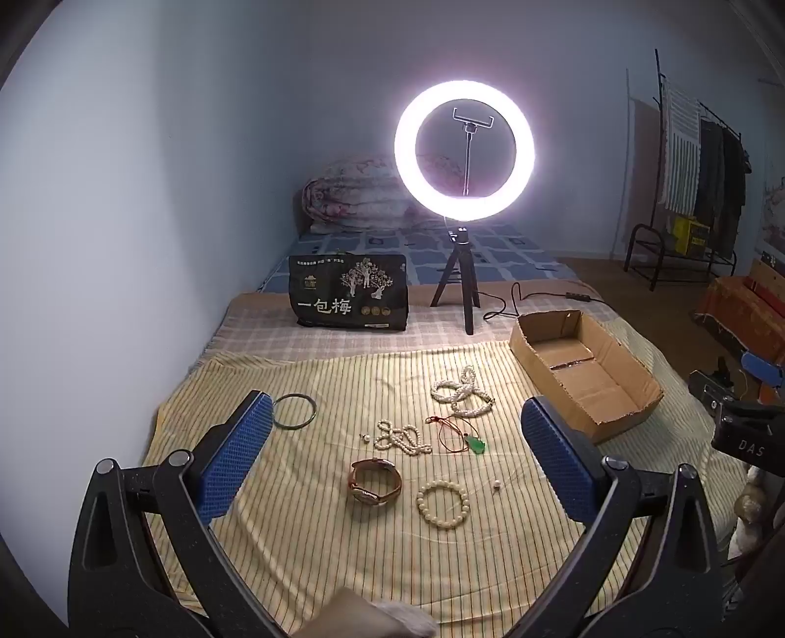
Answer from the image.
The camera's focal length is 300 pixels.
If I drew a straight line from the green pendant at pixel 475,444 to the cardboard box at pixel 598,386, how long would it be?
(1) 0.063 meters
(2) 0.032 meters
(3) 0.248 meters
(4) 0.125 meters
3
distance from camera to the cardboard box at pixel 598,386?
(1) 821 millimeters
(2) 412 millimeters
2
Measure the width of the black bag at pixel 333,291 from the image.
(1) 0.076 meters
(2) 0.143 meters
2
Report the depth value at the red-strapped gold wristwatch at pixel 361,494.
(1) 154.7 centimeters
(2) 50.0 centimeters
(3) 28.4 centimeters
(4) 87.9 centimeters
3
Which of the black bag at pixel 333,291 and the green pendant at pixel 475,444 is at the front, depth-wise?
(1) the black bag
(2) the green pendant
2
